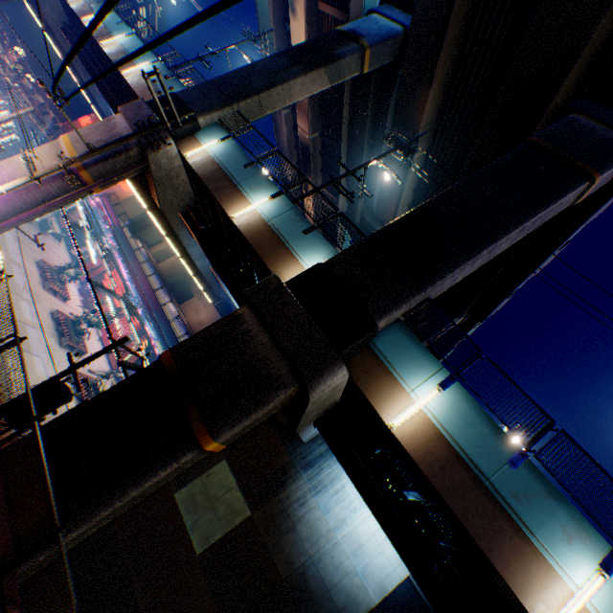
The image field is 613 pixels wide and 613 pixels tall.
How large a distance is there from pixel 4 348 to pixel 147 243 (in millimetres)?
66898

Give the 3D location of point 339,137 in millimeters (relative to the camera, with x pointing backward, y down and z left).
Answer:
(-29875, -16478, -3221)

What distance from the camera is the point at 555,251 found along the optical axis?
17.2 m

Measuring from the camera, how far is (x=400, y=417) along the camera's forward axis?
875 centimetres

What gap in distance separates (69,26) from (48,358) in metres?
34.3

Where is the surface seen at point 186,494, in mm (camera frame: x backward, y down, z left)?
(-15969, 9806, 6263)

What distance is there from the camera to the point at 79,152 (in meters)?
14.5

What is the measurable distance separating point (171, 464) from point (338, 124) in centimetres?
2987

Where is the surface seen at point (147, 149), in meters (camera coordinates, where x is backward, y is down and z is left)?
(-14.60, -7.46, 7.60)

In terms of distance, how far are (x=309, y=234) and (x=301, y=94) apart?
35.4 feet

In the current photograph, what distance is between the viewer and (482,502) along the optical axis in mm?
7809

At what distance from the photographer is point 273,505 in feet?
51.0

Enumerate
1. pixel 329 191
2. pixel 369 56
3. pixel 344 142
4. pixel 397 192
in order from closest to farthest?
pixel 369 56
pixel 397 192
pixel 344 142
pixel 329 191

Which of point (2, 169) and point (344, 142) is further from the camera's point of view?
point (344, 142)

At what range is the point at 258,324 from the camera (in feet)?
31.8

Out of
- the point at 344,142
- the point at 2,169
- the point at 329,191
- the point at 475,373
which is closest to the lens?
the point at 475,373

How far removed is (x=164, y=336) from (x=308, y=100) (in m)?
26.1

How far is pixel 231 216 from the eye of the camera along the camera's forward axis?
42.3 ft

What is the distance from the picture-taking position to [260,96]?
53.9 feet

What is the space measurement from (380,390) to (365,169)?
36.3 feet

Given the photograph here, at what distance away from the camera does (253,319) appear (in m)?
9.80

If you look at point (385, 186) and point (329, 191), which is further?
point (329, 191)
